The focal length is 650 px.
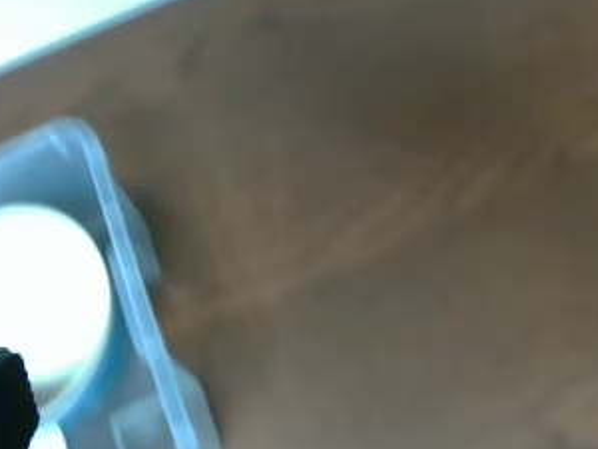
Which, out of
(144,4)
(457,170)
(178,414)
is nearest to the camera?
(178,414)

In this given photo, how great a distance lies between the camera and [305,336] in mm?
536

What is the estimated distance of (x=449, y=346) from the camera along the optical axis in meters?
0.511

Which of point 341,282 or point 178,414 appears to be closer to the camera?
point 178,414

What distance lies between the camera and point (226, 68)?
642mm

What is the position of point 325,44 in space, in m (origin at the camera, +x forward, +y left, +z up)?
(0.631, -0.028, 0.178)

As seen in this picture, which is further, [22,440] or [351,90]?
[351,90]

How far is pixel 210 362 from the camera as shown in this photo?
544mm

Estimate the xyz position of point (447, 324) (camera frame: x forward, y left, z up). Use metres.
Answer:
(0.517, -0.119, -0.079)

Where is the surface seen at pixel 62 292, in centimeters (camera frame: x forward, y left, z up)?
(54.8, 19.3, -5.5)

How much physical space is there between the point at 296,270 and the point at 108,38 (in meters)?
0.334

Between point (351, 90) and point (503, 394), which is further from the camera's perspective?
point (351, 90)

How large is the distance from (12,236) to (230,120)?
0.218 meters

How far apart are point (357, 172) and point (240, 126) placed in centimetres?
12.4

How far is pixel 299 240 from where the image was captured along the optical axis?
0.565 meters

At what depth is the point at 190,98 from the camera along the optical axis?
63.8 centimetres

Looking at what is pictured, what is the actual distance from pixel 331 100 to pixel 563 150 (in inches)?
8.42

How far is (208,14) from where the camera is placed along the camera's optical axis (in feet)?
2.203

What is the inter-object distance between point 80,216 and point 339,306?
0.234 m

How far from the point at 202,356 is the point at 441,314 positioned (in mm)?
198

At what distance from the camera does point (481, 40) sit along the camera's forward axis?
0.600 meters

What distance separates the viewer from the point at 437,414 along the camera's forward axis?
1.628 ft

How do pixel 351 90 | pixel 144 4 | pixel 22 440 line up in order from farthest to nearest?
pixel 144 4 > pixel 351 90 > pixel 22 440
